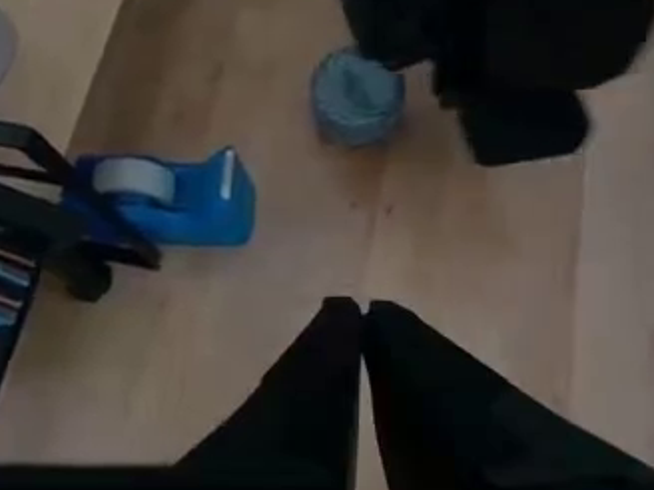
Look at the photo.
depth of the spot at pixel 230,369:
0.409 m
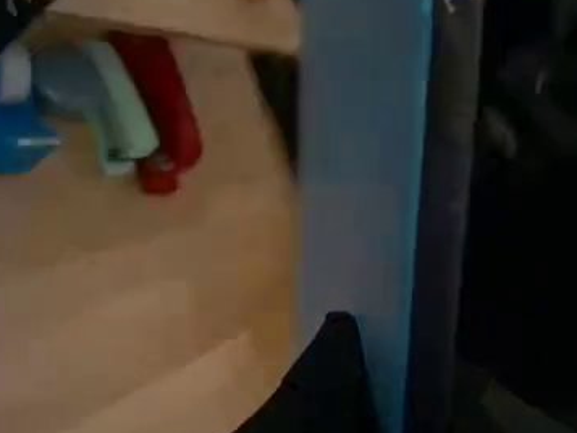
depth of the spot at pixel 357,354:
0.083 m
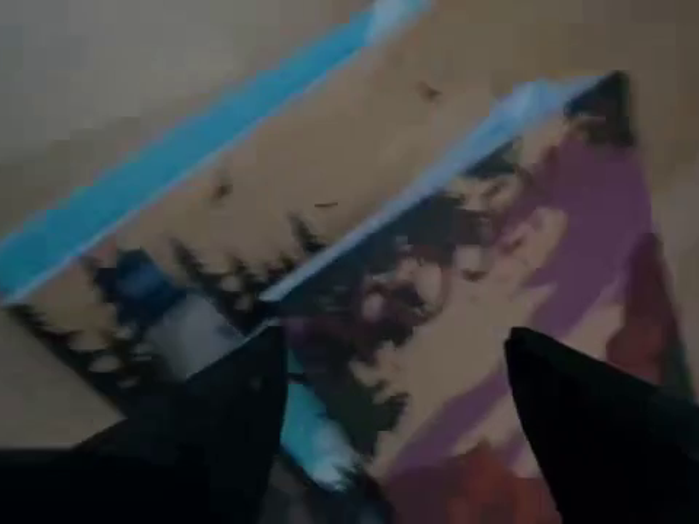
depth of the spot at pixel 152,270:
0.106 m
